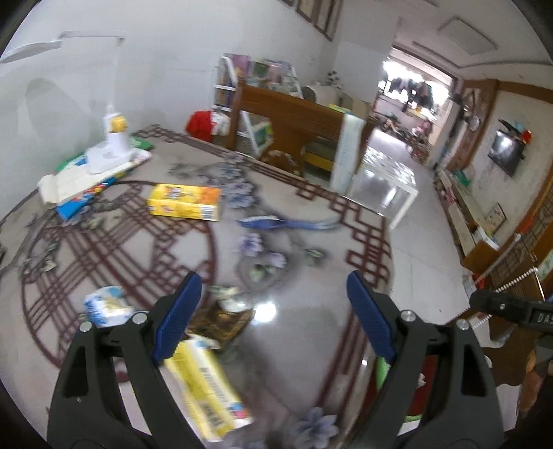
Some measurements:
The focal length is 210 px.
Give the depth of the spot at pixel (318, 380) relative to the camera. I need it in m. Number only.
0.207

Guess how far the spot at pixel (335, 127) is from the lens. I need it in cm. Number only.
49.5

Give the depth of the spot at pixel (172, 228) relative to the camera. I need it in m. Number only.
0.349

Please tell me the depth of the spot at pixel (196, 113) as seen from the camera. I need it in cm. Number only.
89.5

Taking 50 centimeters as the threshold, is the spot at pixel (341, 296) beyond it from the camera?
no

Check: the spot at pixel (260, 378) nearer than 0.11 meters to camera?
no

